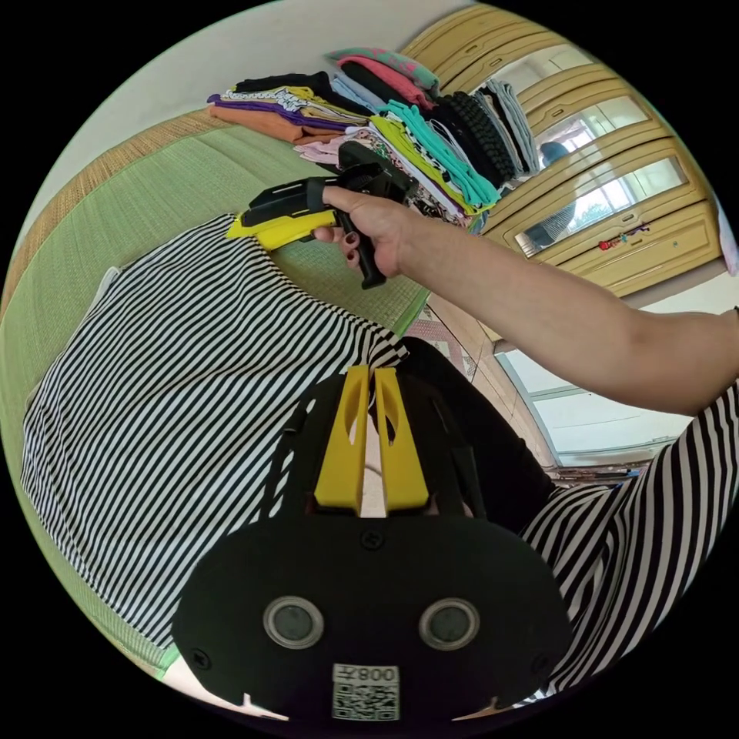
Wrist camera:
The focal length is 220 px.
I'd like to know how much farther the point at <358, 296> is than the point at <376, 557> from where the camera is. I need it in cm.
Answer:
around 35.5cm
Checking: how far is the point at <326, 296> from my camera right now? I need it in cm.
Answer:
around 36.7cm
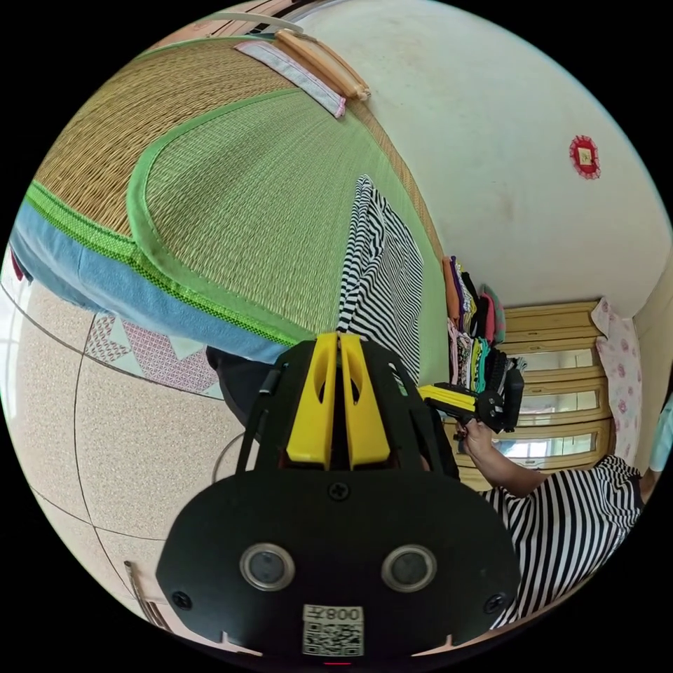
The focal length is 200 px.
Checking: how far is the point at <430, 203> from my camera right now? I need it in cm.
Answer:
around 111.8cm
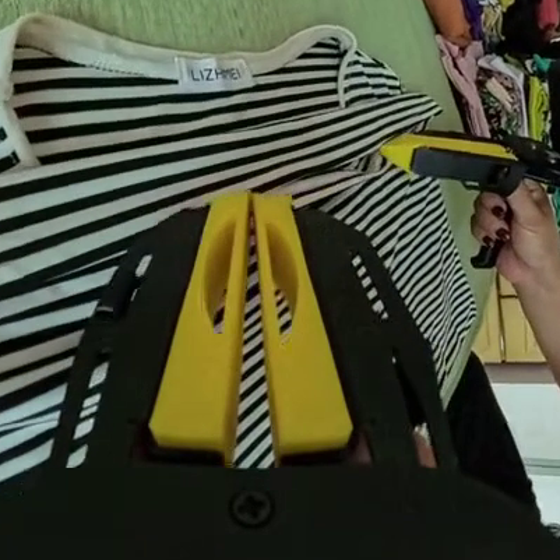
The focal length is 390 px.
Checking: how far is the point at <341, 390> from my camera right now? I need it in cm.
Answer:
around 7.6cm
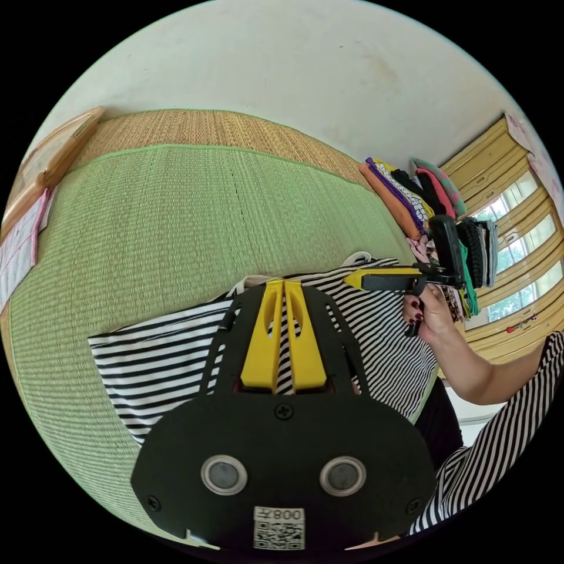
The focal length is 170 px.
Checking: how far is the point at <214, 264> from my camera right now? I need it in cm.
Answer:
around 23.2cm
